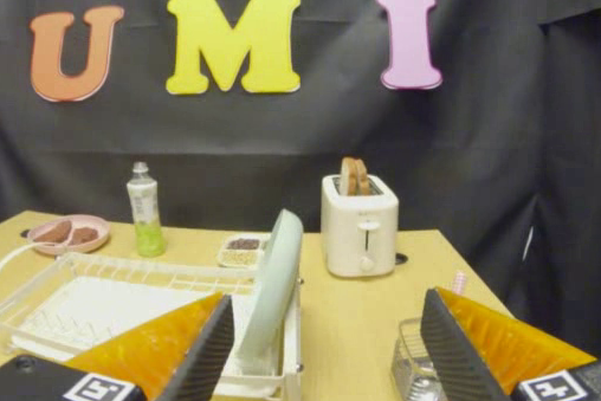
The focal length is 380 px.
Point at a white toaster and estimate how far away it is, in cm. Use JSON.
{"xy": [359, 224], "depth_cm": 62.8}
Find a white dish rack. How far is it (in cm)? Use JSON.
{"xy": [118, 295], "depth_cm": 48.7}
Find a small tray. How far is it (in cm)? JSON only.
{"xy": [243, 252], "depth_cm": 71.9}
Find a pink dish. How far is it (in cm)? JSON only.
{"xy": [68, 233], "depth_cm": 70.6}
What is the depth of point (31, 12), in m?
0.80
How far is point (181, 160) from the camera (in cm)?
92.3
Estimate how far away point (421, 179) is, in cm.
99.0
